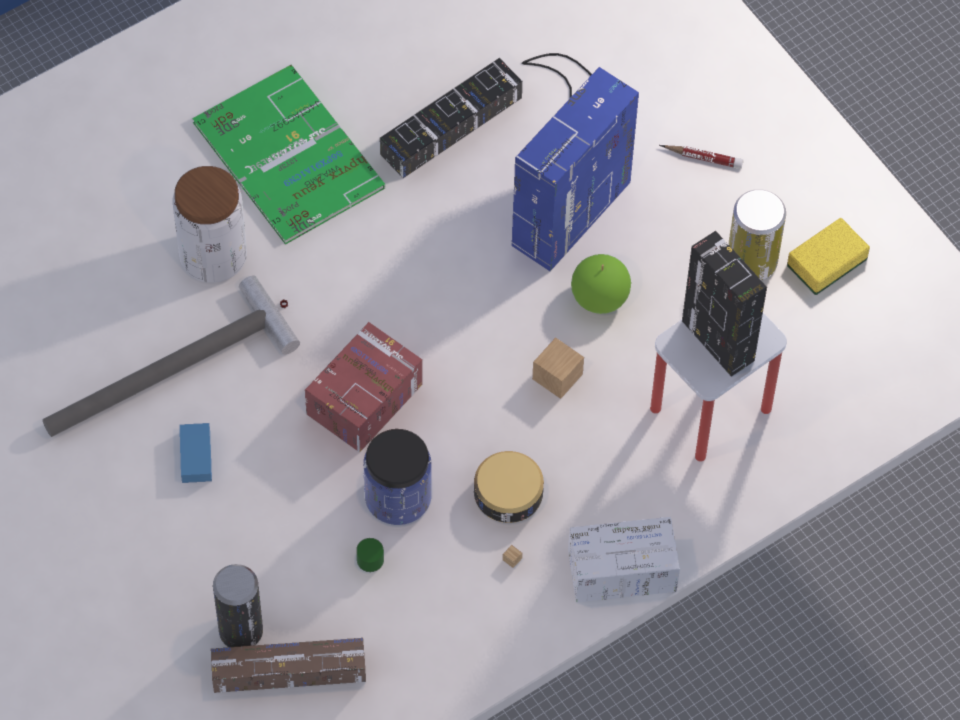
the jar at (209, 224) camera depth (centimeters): 410
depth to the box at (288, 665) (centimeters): 392
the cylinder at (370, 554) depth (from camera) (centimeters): 400
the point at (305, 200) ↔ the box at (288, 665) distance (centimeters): 66
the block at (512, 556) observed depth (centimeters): 401
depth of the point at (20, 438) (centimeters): 410
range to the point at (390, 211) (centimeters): 427
